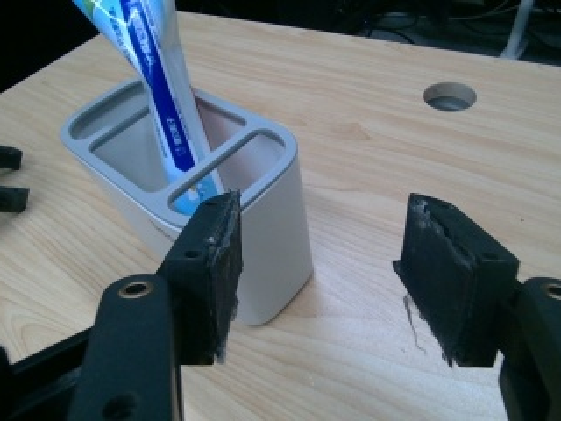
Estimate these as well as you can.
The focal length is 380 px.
(1) What depth does the camera see the holder @ <184, 188> at? Give it in cm. Format: JSON
Solution: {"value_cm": 18.3}
(2) What's the as-the-crow-flies distance from the tube @ <151, 79> to the holder @ <184, 188>? Give it in cm. Format: JSON
Solution: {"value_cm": 5.9}
(3) Does pixel <63, 100> sit beyond the 70 cm mark from the camera? Format: JSON
Solution: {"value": false}
(4) Which one's nearer, pixel <558, 76> or the tube @ <151, 79>? Format: JSON
Solution: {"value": "tube @ <151, 79>"}
(5) From where the camera stands, is pixel <41, 149> or pixel <149, 204> closer? Format: JSON
Solution: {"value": "pixel <149, 204>"}
(6) Estimate the distance that separates pixel <113, 371> and pixel <428, 221>. Give it in cm. Format: JSON
Solution: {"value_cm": 7.1}
(7) Say the depth of pixel <428, 221>. Give it in cm. Format: JSON
Solution: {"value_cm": 8.9}
(8) Tell me the distance from the camera to pixel <509, 288>. Give it in cm. Format: JSON
Solution: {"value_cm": 7.1}
